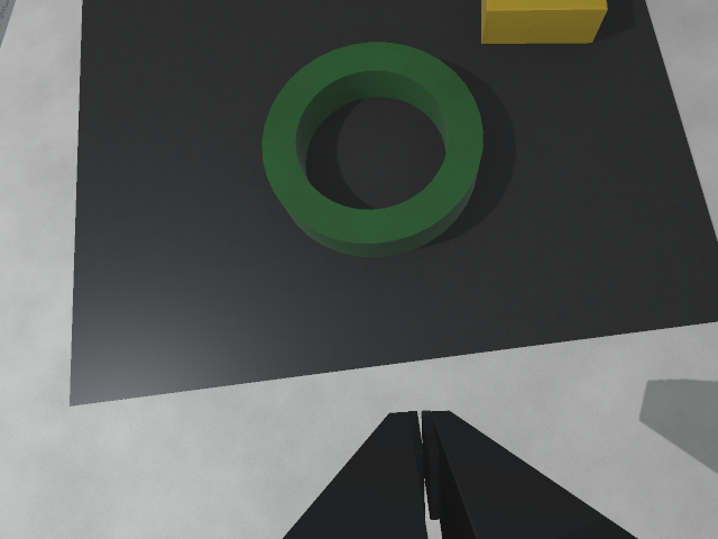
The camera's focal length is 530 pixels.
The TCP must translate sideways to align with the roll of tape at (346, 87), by 0.030m left.
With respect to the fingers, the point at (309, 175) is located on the left.
